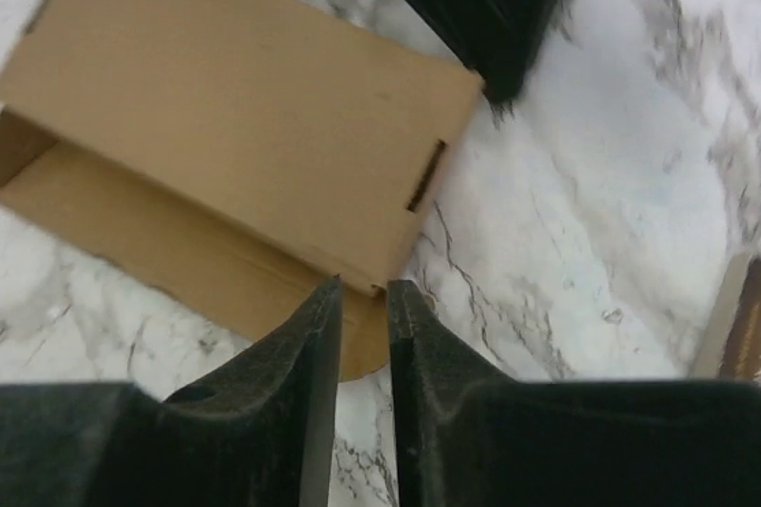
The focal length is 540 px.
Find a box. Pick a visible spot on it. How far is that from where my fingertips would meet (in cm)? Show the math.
Where the fingertips would meet: pixel (364, 288), depth ≈ 14.9 cm
Box: pixel (227, 141), depth ≈ 20.8 cm
Forward = object depth − fingertip depth = 20.8 − 14.9 = 5.9 cm
Right of the fingertips ≈ -5.6 cm
Down from the fingertips ≈ -5.0 cm
Total distance = √(forward² + right² + down²) = √(5.9² + (-5.6)² + (-5.0)²) = 9.5 cm
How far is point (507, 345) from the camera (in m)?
0.24
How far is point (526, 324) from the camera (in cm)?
24.6
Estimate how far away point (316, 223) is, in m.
0.20
